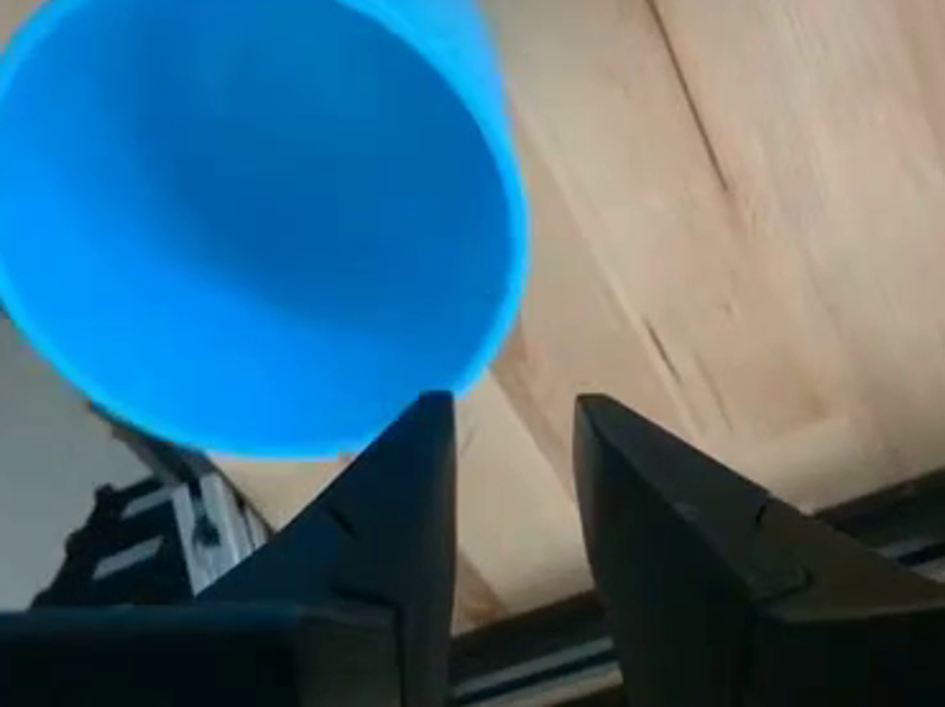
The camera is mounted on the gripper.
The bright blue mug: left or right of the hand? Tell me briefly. The bright blue mug? left.
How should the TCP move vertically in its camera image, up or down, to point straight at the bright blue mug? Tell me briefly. Up, in the camera frame.
